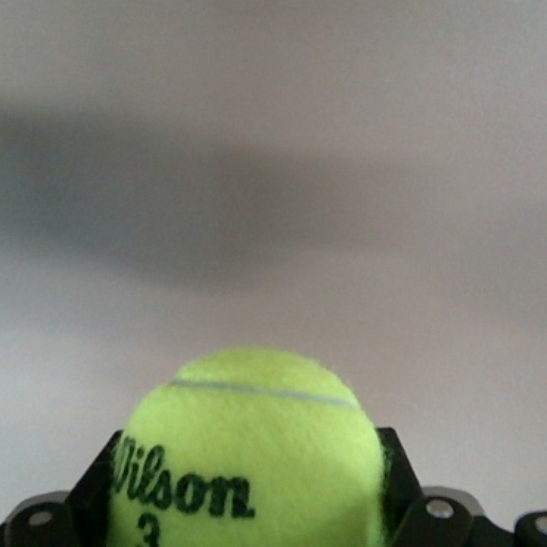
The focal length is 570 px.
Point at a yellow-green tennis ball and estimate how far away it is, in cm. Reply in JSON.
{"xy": [248, 479], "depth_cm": 10.3}
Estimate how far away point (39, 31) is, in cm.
21.3
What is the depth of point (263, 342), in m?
0.293
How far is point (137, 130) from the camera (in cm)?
23.2
